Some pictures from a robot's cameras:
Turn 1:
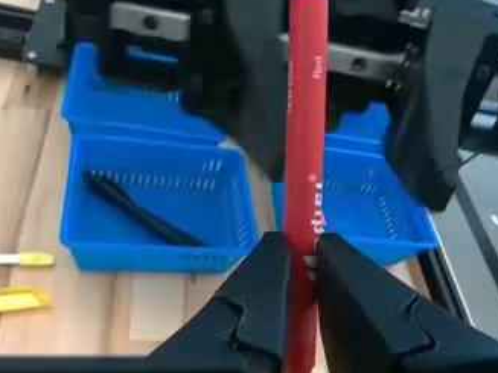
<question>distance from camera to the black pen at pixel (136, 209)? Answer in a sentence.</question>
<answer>It's roughly 17.3 inches from the lens.</answer>
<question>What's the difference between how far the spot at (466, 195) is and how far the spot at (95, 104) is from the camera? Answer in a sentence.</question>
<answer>The spot at (466, 195) sits 58.7 inches further back.</answer>
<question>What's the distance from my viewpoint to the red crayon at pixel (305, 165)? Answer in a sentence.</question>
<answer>It's 4.0 inches away.</answer>
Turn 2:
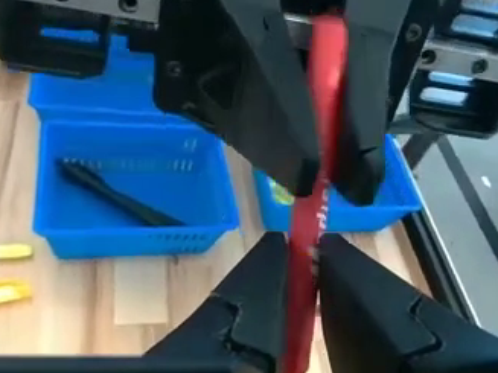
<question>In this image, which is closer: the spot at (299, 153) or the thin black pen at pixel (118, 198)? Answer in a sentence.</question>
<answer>It looks like the spot at (299, 153) is nearer.</answer>
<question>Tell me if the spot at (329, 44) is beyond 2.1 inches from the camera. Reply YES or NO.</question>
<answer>YES</answer>
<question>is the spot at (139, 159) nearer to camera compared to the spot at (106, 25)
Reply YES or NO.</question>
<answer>NO</answer>
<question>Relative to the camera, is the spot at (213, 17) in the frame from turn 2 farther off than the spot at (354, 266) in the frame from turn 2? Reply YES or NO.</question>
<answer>YES</answer>
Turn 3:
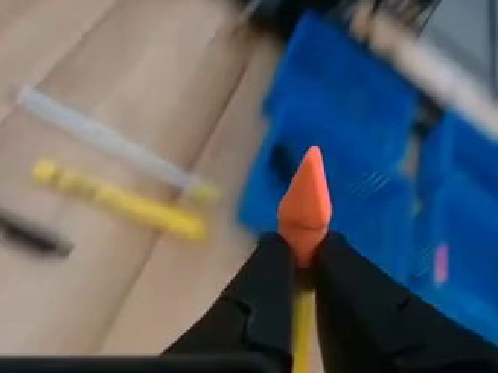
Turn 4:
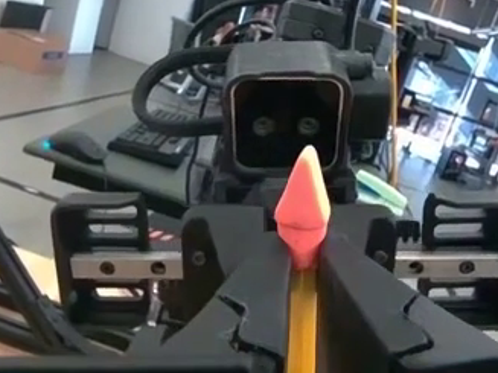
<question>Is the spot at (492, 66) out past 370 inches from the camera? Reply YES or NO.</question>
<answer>NO</answer>
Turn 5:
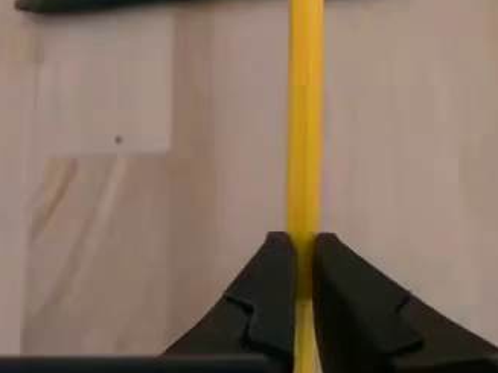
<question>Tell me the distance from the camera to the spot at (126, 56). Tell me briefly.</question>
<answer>Estimated at 6.7 inches.</answer>
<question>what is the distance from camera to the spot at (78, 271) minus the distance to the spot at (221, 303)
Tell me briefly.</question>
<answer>Approximately 3.3 inches.</answer>
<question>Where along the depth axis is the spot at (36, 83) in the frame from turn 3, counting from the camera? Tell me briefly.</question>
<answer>Maybe 14.9 inches.</answer>
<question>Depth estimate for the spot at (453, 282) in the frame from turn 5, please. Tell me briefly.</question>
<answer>Close to 5.8 inches.</answer>
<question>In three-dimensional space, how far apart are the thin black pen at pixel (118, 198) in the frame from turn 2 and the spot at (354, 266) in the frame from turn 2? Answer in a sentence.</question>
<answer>That's roughly 14.5 inches.</answer>
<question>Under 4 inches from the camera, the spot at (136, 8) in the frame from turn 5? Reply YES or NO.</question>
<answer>NO</answer>
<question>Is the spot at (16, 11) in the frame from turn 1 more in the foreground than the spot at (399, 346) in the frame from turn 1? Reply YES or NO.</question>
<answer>NO</answer>
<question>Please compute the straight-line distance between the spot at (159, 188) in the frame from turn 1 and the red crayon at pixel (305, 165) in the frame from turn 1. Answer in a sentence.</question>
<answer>My estimate is 15.3 inches.</answer>
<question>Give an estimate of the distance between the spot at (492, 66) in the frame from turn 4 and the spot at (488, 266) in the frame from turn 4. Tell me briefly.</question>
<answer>Looks like 217.0 inches.</answer>
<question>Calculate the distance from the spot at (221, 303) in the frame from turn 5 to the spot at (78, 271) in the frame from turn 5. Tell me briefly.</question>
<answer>About 3.8 inches, straight-line.</answer>
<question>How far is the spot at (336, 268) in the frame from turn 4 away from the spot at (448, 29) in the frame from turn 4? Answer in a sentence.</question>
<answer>It comes to 220.6 inches.</answer>
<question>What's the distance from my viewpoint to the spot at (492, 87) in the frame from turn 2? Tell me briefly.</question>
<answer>Close to 7.4 inches.</answer>
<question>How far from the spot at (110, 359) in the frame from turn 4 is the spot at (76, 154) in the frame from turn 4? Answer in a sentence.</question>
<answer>I get 38.7 inches.</answer>
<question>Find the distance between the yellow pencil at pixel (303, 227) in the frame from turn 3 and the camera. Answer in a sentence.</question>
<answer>The yellow pencil at pixel (303, 227) in the frame from turn 3 sits about 3.8 inches away.</answer>
